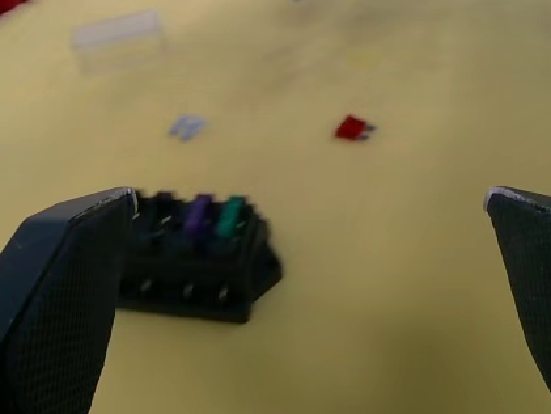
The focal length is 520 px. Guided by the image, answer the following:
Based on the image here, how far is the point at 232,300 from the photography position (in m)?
0.21

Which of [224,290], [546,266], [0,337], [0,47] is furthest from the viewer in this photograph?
[0,47]

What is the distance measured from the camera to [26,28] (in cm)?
43.4

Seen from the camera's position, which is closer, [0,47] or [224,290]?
[224,290]

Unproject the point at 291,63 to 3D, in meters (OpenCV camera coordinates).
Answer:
(0.010, -0.101, 0.353)

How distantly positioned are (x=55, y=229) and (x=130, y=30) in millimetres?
345

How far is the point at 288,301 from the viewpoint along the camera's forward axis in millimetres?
216

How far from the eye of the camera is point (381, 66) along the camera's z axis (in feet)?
1.12

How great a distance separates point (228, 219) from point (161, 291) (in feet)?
0.13

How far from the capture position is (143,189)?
272 millimetres

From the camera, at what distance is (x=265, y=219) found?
249 mm

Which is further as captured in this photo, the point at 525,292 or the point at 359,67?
the point at 359,67

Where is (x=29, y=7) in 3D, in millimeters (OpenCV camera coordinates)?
(-236, -191, 470)

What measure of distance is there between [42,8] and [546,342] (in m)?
0.51

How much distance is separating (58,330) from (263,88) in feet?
0.93

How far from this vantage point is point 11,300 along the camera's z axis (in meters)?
0.06

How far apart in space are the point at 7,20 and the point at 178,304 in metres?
0.38

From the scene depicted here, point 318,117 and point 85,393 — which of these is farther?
point 318,117

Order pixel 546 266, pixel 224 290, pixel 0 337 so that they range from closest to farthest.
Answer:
pixel 0 337
pixel 546 266
pixel 224 290

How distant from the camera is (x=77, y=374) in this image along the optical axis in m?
0.07

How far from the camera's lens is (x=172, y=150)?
0.29m

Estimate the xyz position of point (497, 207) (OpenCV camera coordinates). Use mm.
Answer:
(42, 0, 99)

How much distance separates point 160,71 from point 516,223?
1.018ft
